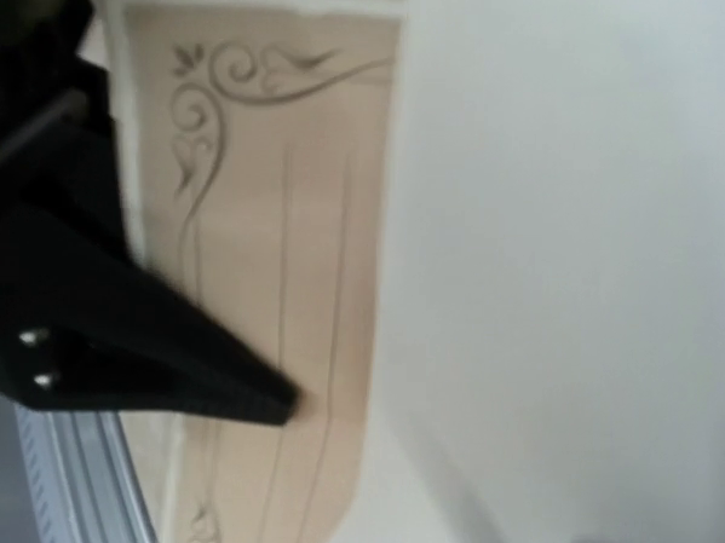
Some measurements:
does point (159, 385) exceed 60 millimeters in distance from the camera
1: No
2: Yes
-> 2
does point (574, 213) exceed 60 millimeters in distance from the camera
1: Yes
2: No
-> 1
does point (350, 446) exceed 60 millimeters in distance from the camera
1: No
2: Yes
-> 2
does point (527, 270) exceed 57 millimeters in distance from the camera
1: No
2: Yes
-> 2
does point (101, 200) exceed 200 millimeters in distance from the camera
1: No
2: Yes
-> 1
does point (515, 331) exceed 270 millimeters in distance from the camera
1: No
2: Yes
-> 1
Guess how far point (540, 433) is from the lens.
1: 125 millimeters
2: 247 millimeters
-> 1
